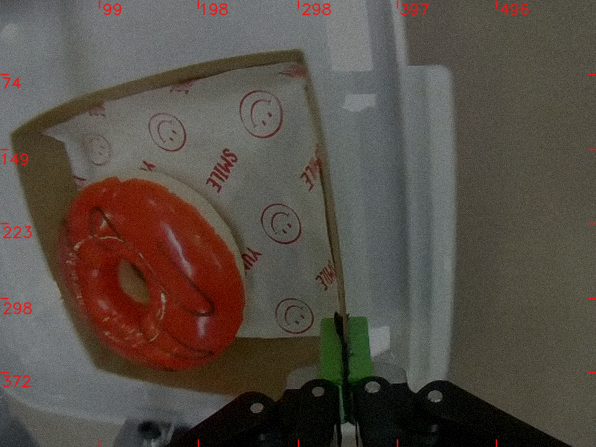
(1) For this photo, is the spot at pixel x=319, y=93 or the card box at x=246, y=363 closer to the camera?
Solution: spot at pixel x=319, y=93
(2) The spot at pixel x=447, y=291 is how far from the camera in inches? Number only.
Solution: 6.4
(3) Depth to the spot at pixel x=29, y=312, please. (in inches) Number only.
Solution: 8.3
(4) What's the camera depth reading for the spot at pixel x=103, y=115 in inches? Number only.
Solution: 6.4
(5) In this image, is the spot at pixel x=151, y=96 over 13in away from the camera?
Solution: no
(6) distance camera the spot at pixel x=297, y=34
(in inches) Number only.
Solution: 5.7
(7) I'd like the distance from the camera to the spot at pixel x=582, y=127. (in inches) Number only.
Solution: 6.2
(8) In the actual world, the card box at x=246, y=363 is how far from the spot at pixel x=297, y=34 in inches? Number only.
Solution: 5.9
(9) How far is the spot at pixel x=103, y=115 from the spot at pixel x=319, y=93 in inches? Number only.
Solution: 3.9
